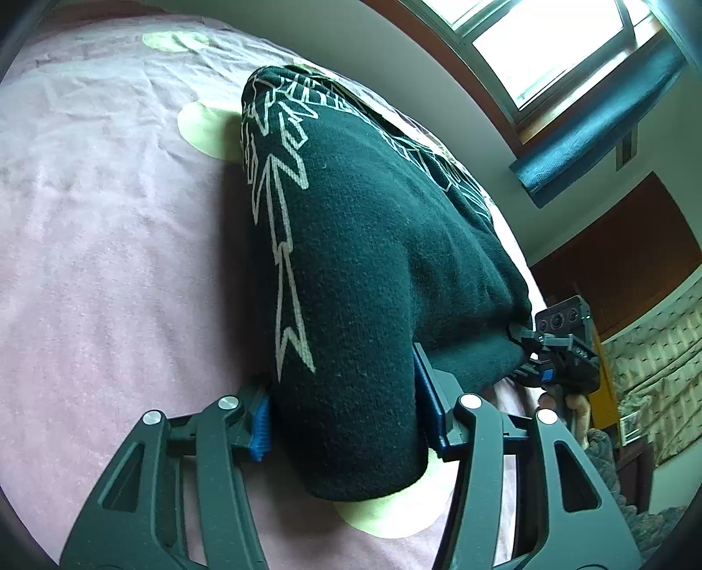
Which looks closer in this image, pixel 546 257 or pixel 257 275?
pixel 257 275

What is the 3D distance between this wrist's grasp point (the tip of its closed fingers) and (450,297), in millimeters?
59

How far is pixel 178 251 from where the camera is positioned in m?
0.106

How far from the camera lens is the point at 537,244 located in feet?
5.584

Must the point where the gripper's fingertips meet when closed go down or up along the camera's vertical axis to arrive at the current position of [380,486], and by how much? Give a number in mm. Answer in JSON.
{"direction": "down", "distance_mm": 28}

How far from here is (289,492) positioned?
8.2 centimetres

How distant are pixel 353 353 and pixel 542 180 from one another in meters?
1.263

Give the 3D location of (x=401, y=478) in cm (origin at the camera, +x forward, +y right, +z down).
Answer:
(6.9, 1.6, 6.2)

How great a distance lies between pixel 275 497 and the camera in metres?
0.078

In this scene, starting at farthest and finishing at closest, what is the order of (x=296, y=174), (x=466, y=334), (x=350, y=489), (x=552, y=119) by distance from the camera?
1. (x=552, y=119)
2. (x=466, y=334)
3. (x=296, y=174)
4. (x=350, y=489)

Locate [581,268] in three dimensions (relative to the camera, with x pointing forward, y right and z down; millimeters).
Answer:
(1601, 1886, -127)

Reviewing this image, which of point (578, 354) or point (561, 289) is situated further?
point (561, 289)

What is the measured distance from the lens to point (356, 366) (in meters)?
0.078

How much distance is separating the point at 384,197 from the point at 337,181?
22mm

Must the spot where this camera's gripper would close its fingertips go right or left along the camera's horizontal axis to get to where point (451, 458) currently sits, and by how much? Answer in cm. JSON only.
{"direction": "right", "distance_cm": 3.1}

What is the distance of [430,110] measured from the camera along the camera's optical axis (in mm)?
710

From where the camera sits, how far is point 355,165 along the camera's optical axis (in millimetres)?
119

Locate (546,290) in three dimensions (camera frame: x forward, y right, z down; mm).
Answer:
(1851, 1662, 58)

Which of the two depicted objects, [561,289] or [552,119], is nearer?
[552,119]

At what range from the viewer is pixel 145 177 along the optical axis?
0.109 m

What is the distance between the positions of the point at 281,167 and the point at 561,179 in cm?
130.2

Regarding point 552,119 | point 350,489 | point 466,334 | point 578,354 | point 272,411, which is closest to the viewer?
point 350,489

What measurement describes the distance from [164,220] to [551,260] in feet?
8.296

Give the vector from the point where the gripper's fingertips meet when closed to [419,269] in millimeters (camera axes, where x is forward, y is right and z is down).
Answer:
(-15, 30, -41)

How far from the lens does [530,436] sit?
60mm

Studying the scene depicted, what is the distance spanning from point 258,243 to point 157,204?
0.064 m

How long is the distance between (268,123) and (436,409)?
0.168 m
